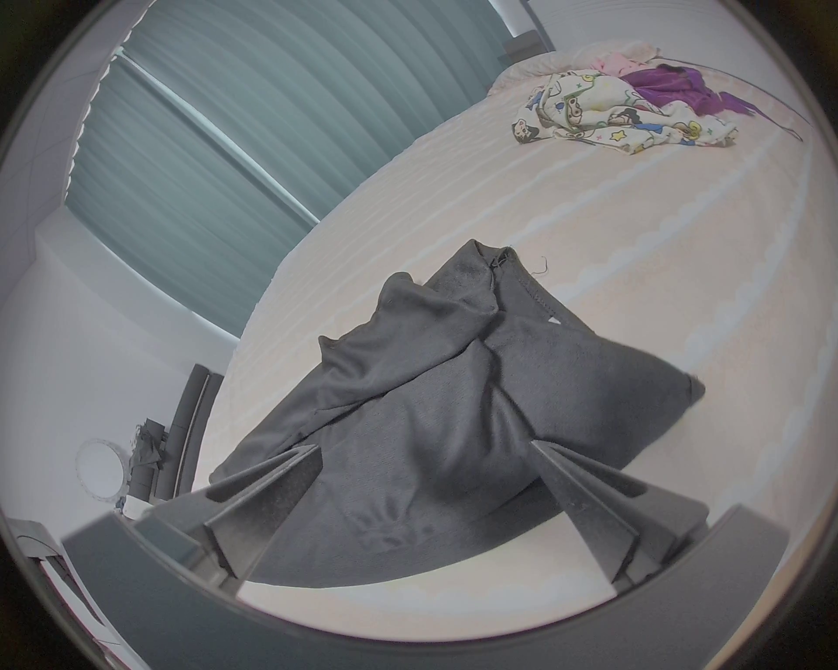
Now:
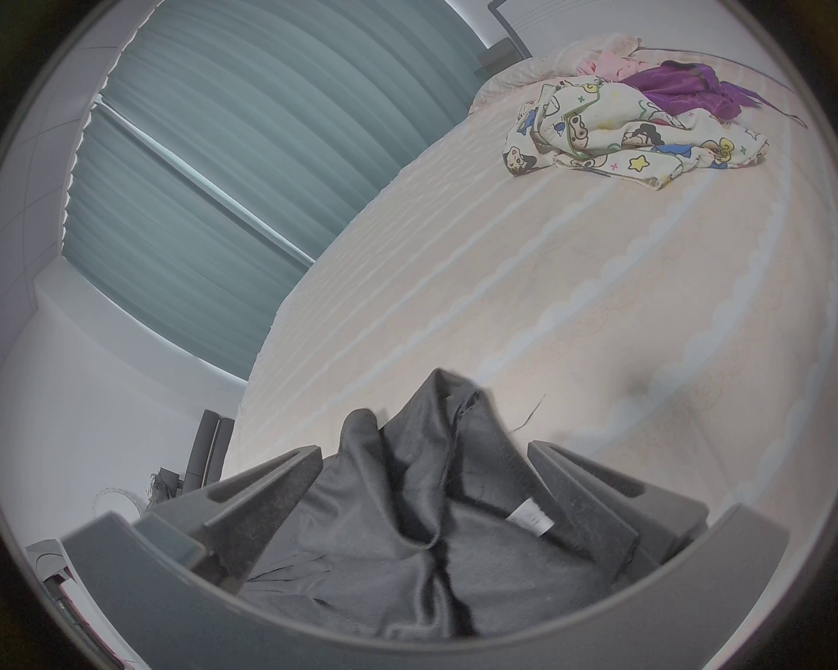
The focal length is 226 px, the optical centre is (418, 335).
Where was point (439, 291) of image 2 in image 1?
[447, 219]
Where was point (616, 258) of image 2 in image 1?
[588, 190]
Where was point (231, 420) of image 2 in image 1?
[220, 376]
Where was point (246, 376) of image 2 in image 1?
[240, 330]
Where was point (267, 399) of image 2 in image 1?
[268, 334]
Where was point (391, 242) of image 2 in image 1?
[404, 193]
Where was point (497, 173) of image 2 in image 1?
[505, 141]
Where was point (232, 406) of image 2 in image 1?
[223, 361]
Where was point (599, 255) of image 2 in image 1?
[576, 189]
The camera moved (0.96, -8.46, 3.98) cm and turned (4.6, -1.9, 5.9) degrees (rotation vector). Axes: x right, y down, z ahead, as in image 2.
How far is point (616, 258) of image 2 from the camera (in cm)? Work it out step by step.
Same point in image 1: (588, 190)
Lens distortion: too large to triangulate
Depth ≈ 12.6 cm
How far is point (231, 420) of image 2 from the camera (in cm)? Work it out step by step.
Same point in image 1: (220, 376)
Lens distortion: too large to triangulate
Depth ≈ 163.8 cm
